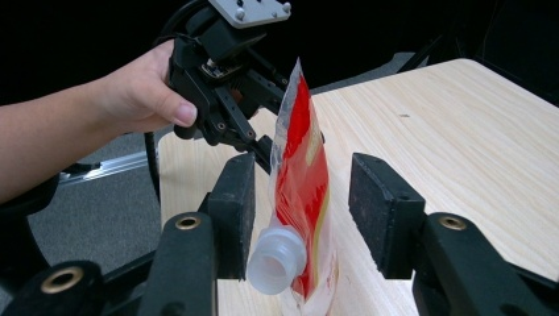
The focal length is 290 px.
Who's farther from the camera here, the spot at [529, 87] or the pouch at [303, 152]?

The spot at [529, 87].

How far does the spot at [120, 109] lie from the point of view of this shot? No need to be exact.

Roughly 10 inches.

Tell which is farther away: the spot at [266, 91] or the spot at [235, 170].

The spot at [266, 91].

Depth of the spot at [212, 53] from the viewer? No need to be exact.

Roughly 8 inches.

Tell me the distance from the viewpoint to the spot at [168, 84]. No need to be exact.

Roughly 9 inches.

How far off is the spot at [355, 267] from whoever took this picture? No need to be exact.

Roughly 11 inches.

